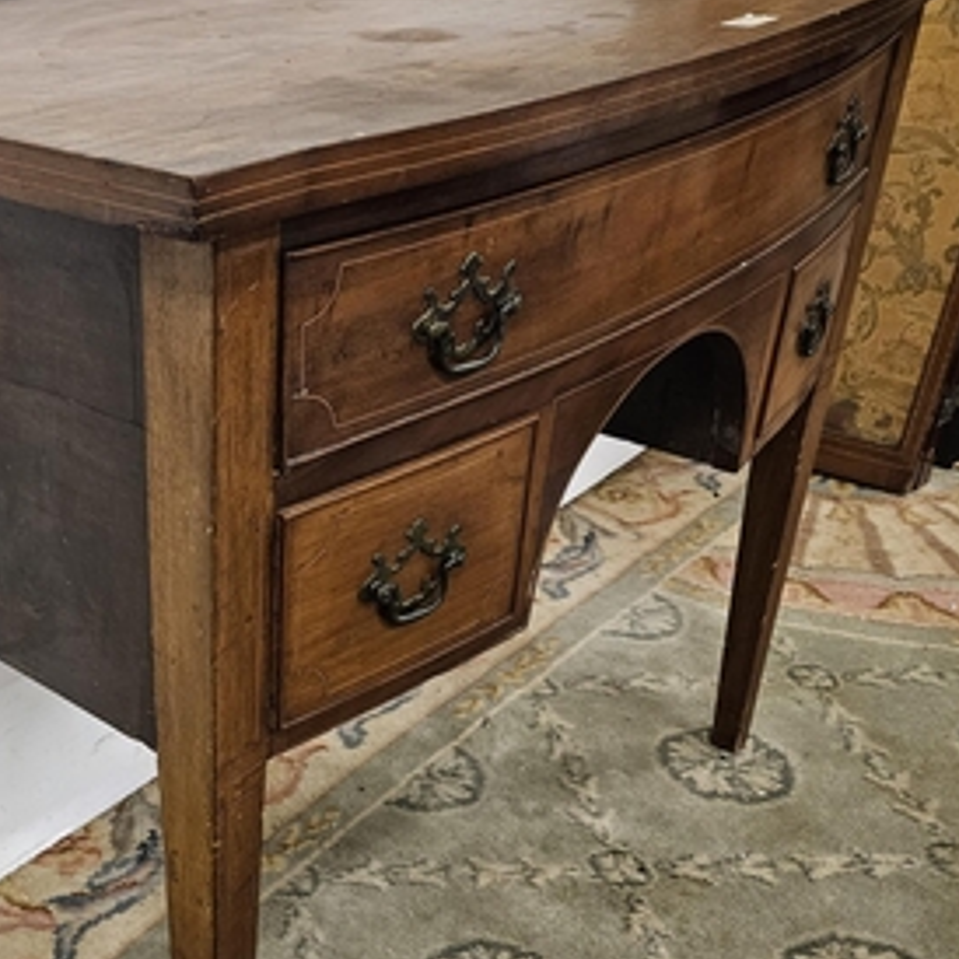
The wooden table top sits 1.57 m from the camera.
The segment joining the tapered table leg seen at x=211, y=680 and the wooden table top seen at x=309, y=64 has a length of 0.49 m.
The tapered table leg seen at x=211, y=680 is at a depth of 1.49 m.
